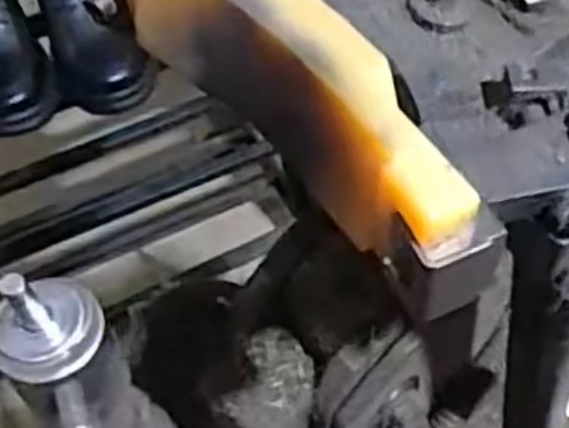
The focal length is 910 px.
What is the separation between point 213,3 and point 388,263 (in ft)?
0.40

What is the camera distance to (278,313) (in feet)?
1.93

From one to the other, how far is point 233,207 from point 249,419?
3.077 ft

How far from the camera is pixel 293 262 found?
577mm

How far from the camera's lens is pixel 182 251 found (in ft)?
5.05

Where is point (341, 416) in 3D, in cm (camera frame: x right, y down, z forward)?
(3.6, 12.5, 56.4)

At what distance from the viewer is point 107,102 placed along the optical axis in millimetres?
912

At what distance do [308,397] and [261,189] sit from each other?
35.42 inches

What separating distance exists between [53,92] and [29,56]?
1.82 inches

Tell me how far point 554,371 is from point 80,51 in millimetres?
629

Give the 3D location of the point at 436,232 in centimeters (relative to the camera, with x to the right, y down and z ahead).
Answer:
(5.0, 0.6, 29.8)

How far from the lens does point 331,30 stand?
1.125 feet

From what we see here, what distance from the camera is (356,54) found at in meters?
0.33

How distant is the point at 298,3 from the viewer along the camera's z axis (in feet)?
1.15

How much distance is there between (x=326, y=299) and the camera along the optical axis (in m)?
0.56

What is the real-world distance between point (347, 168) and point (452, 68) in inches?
3.84

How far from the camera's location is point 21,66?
3.011 feet

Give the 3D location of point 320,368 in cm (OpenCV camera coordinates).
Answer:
(2.3, 9.7, 57.3)
